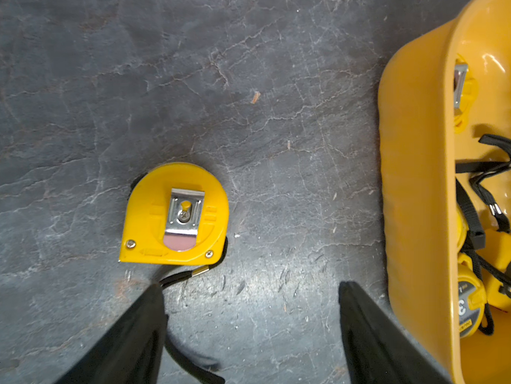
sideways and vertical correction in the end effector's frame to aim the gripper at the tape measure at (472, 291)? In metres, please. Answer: right: 0.170, down: 0.084
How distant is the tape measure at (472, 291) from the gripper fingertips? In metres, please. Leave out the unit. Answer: 0.201
